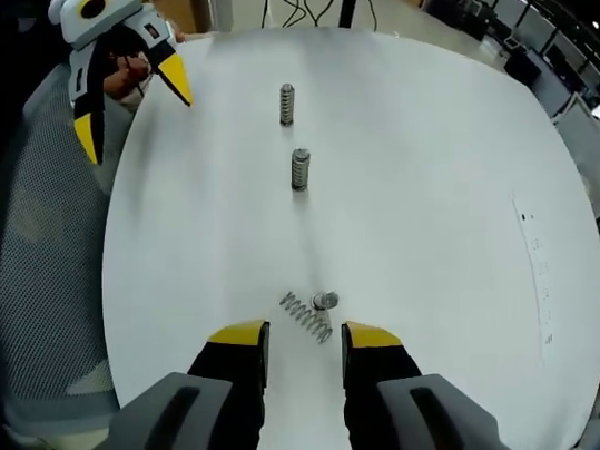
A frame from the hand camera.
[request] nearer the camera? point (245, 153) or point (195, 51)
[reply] point (245, 153)
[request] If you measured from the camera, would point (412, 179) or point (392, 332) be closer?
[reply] point (392, 332)
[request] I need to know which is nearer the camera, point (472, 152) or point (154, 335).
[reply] point (154, 335)
